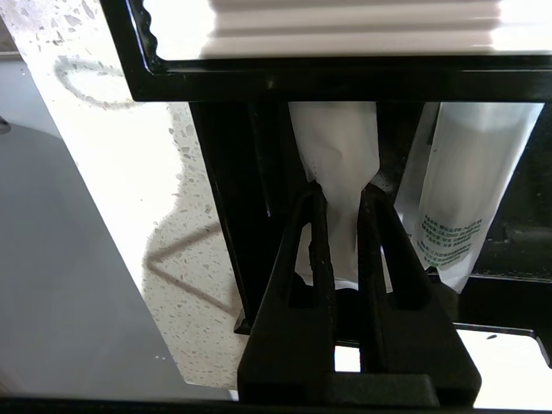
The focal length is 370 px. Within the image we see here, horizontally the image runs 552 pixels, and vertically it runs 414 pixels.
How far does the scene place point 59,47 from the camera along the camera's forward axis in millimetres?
179

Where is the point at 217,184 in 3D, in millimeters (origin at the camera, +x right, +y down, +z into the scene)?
(-19, -8, 129)

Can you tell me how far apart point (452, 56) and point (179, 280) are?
8.57 inches

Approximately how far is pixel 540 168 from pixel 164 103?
16.6cm

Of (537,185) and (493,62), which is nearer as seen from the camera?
(493,62)

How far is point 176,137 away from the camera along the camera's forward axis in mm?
191

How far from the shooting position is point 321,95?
9.0 cm

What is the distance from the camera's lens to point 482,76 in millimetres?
79

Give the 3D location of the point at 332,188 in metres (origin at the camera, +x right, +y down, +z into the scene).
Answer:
(0.020, -0.007, 0.130)

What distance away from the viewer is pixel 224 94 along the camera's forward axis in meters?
0.096

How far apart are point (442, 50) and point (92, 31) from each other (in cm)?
15.4

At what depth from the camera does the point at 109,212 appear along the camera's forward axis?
0.743ft

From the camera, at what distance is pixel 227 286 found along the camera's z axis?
245mm

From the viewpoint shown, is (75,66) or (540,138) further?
(75,66)

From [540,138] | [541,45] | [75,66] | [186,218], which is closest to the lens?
[541,45]

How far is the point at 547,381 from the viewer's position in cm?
22.5

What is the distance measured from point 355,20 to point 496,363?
236 millimetres
